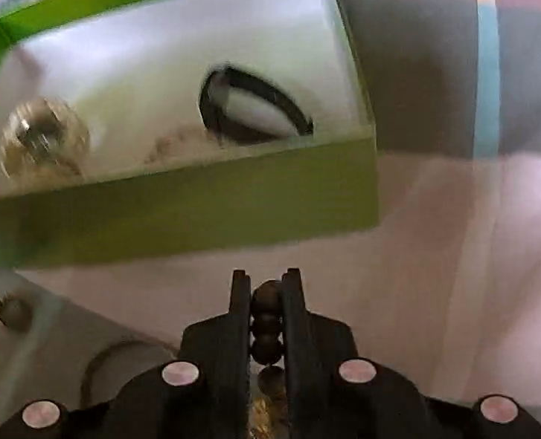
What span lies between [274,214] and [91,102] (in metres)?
0.199

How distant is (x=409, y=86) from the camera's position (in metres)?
0.266

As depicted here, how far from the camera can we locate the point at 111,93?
0.321 meters

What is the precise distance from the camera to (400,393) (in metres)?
0.078

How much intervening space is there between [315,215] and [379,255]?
0.037m

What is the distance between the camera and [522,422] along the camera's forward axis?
6.7 cm

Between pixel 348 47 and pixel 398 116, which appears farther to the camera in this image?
pixel 398 116

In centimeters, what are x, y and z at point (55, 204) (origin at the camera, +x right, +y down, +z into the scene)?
(-9.6, -0.5, 19.0)

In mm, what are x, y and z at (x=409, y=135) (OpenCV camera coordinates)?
(78, -46, 246)

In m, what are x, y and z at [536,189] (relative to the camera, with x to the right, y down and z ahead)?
(0.139, -0.012, 0.210)

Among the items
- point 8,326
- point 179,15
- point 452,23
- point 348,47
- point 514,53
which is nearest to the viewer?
point 348,47

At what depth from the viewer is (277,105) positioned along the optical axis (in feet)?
0.833

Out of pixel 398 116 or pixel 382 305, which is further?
pixel 398 116

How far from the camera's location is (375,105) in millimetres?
263

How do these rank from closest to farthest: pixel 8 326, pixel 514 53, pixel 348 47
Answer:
pixel 348 47 → pixel 8 326 → pixel 514 53

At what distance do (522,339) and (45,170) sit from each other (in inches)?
11.13

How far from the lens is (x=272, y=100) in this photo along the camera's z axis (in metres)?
0.255

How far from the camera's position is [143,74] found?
0.325 meters

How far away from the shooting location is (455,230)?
0.211 m

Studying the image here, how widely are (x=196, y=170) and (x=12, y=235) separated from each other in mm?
117

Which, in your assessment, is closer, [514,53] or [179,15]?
[514,53]

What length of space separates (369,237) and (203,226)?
8.0 centimetres

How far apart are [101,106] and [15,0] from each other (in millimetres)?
288
